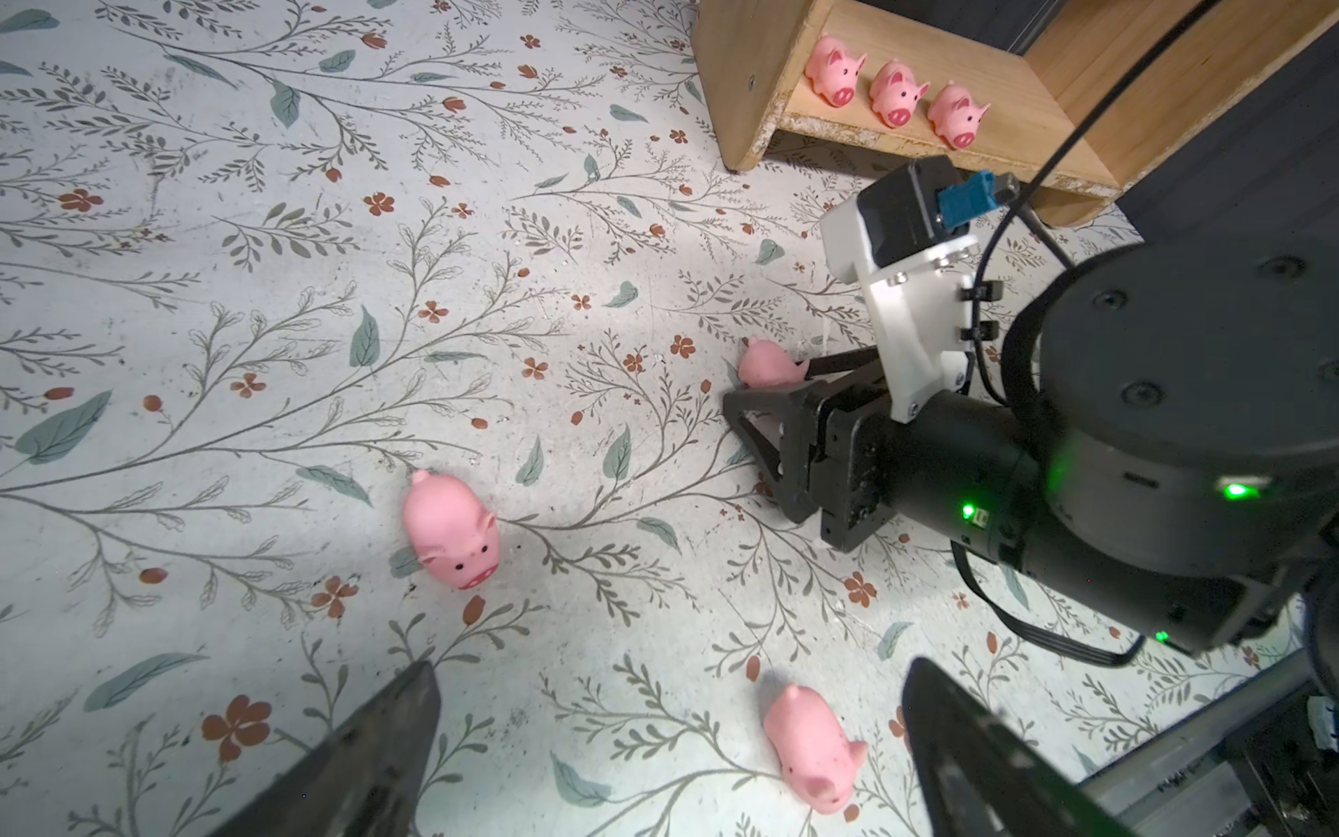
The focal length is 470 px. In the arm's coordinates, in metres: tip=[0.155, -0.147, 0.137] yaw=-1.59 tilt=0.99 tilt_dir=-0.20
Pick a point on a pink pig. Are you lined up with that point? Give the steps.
Pink pig: pixel (448, 521)
Going straight down, the gripper lands at: (584, 694)
Offset right in the image: about -0.063 m
Offset up in the image: about 0.059 m
Image right, in the arm's axes = (cos(yaw), sin(yaw)) = (cos(-1.59), sin(-1.59)) = (-0.019, -1.000)
Image up, in the arm's axes = (-sin(yaw), cos(yaw)) = (1.000, -0.019)
Move = offset right * image right + offset up * image up = -0.063 * (-0.019, -1.000) + 0.059 * (1.000, -0.019) = (0.060, 0.062) m
Goal = tip + move = (0.155, -0.147) + (0.060, 0.062) = (0.215, -0.085) m
Distance to move = sqrt(0.060^2 + 0.062^2) = 0.086 m
Lined up (within 0.02 m)? 0.086 >= 0.02, so no
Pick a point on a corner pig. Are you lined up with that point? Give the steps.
Corner pig: pixel (834, 71)
Going straight down, the gripper lands at: (584, 694)
Offset right in the image: about 0.137 m
Offset up in the image: about 0.364 m
Image right, in the arm's axes = (cos(yaw), sin(yaw)) = (cos(-1.59), sin(-1.59)) = (-0.019, -1.000)
Image up, in the arm's axes = (-sin(yaw), cos(yaw)) = (1.000, -0.019)
Move = offset right * image right + offset up * image up = 0.137 * (-0.019, -1.000) + 0.364 * (1.000, -0.019) = (0.361, -0.144) m
Goal = tip + move = (0.155, -0.147) + (0.361, -0.144) = (0.516, -0.291) m
Distance to move = sqrt(0.361^2 + (-0.144)^2) = 0.389 m
Lined up (within 0.02 m)? 0.389 >= 0.02, so no
